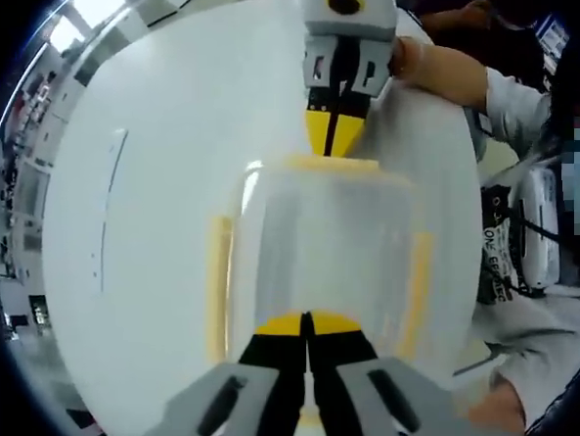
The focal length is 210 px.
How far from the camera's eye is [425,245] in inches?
7.29

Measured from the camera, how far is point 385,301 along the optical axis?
0.183 meters

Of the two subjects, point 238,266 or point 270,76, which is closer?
point 238,266

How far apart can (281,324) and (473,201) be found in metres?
0.263

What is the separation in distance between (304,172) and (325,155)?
2.52 inches

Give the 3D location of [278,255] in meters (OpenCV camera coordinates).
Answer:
(-0.012, 0.037, 0.203)

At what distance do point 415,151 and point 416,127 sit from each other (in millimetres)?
36

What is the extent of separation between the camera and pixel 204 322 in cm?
20.2

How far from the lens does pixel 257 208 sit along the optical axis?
0.213m

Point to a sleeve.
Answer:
(513, 99)

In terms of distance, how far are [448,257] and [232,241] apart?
241 mm

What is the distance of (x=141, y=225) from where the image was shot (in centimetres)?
23.1

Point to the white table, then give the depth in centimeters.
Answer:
(161,177), 23.6 centimeters

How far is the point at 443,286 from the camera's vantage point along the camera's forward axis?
0.574 feet

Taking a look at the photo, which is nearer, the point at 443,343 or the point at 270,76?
the point at 443,343

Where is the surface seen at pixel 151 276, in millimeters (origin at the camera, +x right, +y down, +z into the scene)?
(-184, 77, 219)

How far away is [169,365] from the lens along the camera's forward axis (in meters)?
0.198

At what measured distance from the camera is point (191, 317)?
0.671 ft

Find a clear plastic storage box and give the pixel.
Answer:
(323, 246)
